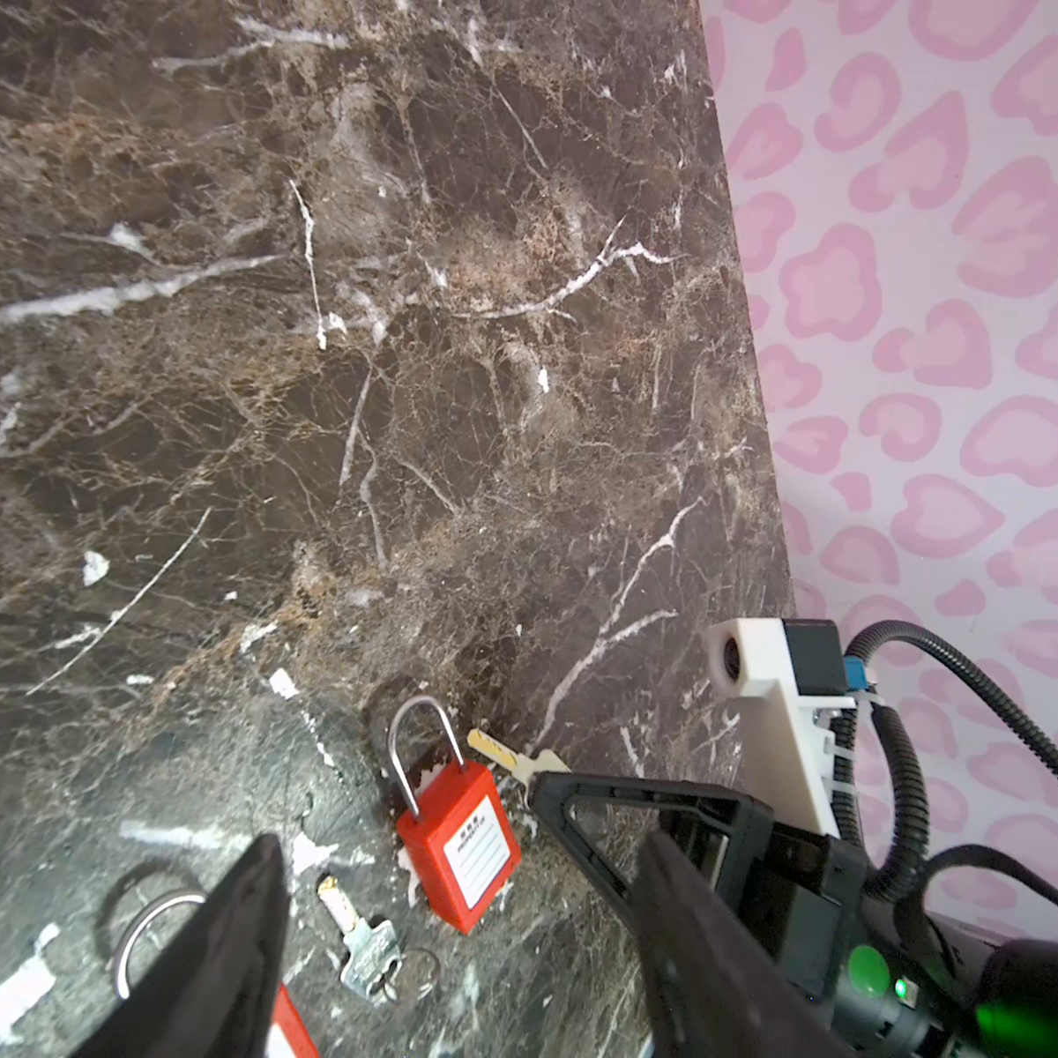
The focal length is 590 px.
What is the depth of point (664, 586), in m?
0.382
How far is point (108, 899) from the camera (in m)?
0.165
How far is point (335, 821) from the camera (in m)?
0.215
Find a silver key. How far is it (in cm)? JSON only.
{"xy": [376, 953], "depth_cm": 22.4}
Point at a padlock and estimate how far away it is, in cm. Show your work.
Pixel: (458, 835)
Endpoints: (398, 833), (497, 791)
Span in pixels = √((497 − 398)² + (833 − 791)²) = 108 px
True span ≈ 4.2 cm
Distance = focal length × true span / span in pixels = 590 × 4.2 / 108 = 22.9 cm
